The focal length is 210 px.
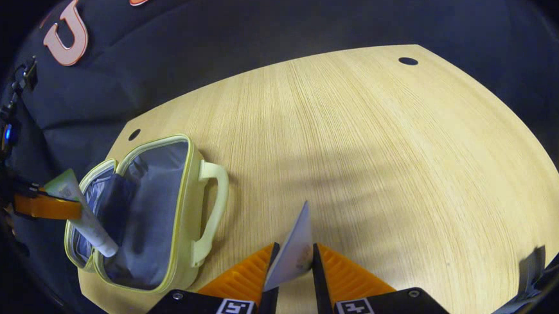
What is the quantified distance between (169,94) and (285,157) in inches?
21.04

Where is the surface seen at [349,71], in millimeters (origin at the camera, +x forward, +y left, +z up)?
(464, -172, 246)

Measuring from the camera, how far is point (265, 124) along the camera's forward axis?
40.7 centimetres

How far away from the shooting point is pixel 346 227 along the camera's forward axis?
0.235m

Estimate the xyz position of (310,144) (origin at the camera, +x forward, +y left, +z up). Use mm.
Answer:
(343, -52, 24)

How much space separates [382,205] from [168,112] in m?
0.635

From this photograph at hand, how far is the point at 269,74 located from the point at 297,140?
30.0 cm

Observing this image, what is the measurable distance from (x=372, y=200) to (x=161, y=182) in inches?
14.31

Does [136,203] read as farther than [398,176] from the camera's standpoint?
Yes

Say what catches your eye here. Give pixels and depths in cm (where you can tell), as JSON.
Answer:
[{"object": "table", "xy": [393, 148], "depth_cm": 28.8}, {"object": "pale tube", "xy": [293, 244]}]

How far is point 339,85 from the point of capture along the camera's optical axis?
1.424ft

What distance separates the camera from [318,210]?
26.1 centimetres

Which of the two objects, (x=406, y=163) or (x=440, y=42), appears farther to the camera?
(x=440, y=42)

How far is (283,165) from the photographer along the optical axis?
329mm

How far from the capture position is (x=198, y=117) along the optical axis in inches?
19.52

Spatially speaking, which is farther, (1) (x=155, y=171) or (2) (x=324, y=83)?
(2) (x=324, y=83)

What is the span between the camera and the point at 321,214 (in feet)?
0.844

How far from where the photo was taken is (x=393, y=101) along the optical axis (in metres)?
0.357
